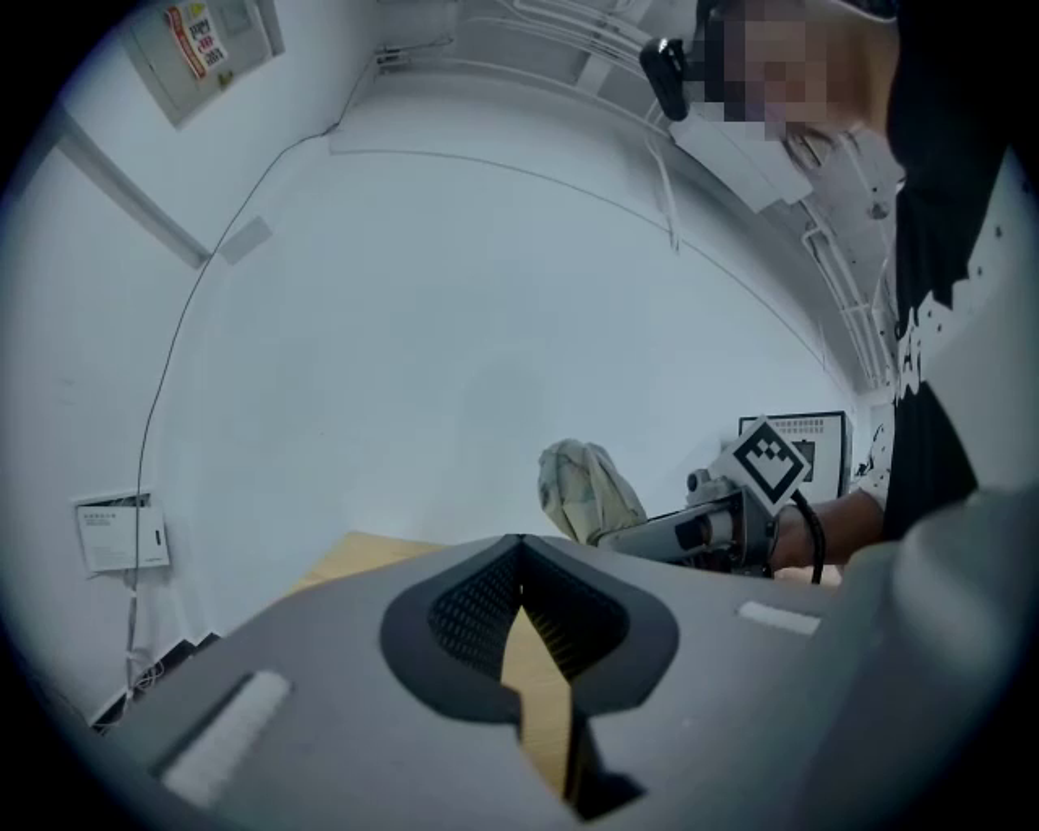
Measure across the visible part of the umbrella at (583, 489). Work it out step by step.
Actual size ≈ 8.0 cm
Edge pixels: (543, 510), (618, 472)
Size in the image = sqrt((618 - 543)^2 + (510 - 472)^2) = 84 px
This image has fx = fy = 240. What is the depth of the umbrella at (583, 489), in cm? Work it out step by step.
Depth = focal length * actual size / size in the image = 240 * 8.0 / 84 = 22.9 cm
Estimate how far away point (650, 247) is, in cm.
88.3
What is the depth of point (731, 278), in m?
1.041
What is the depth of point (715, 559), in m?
0.146
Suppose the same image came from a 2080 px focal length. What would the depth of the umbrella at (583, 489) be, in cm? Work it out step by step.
Depth = focal length * actual size / size in the image = 2080 * 8.0 / 84 = 198.1 cm
